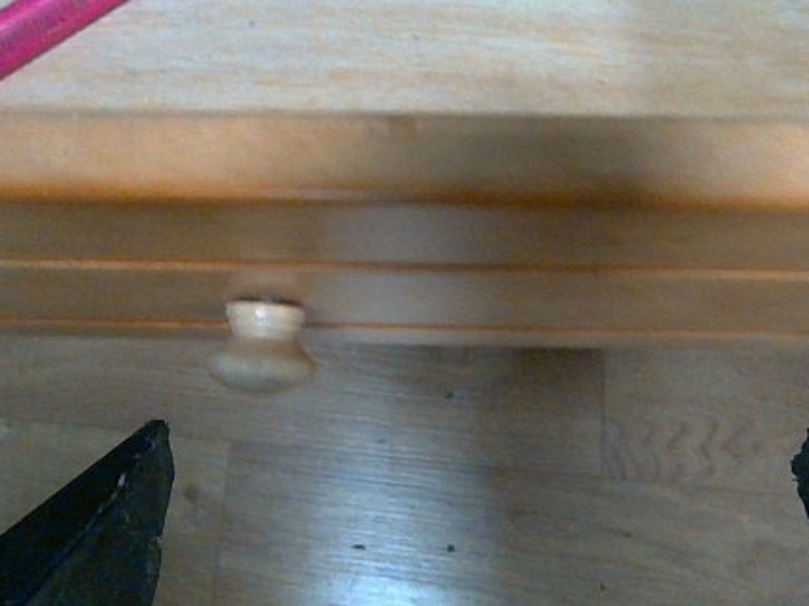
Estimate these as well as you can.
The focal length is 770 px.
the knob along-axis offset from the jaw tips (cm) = 6.0
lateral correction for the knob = left
